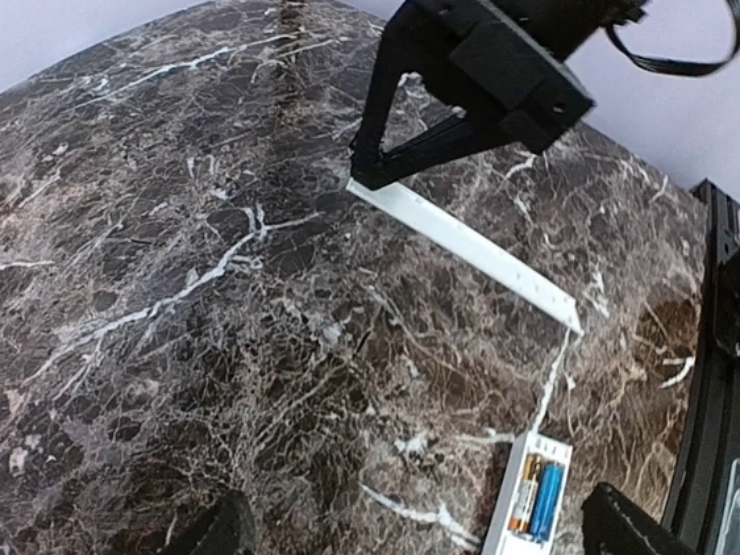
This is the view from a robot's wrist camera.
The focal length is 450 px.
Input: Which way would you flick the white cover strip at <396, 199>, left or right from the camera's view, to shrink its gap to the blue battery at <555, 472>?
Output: right
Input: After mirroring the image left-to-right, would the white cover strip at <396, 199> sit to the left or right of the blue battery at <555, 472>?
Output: right
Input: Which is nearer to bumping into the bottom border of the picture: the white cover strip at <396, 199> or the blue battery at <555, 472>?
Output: the blue battery
